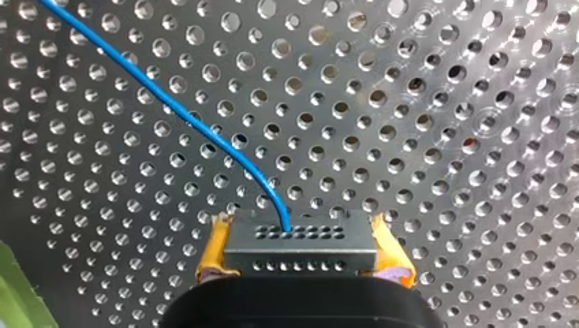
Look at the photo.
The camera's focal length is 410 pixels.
perforated table (x, y): <443, 137>
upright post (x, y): upright post not visible
